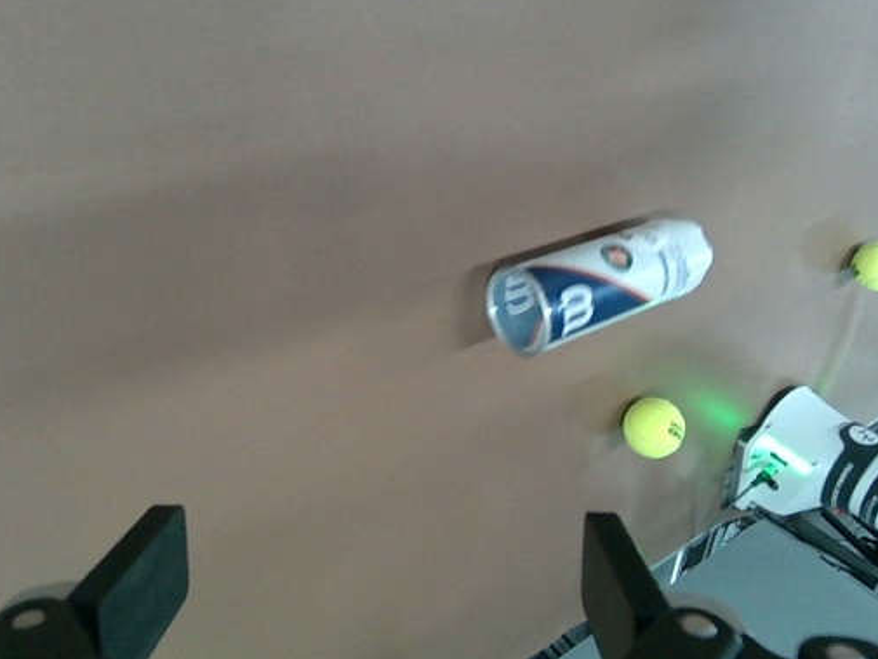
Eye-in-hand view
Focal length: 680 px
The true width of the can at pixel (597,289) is 74mm.
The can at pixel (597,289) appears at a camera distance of 557mm.
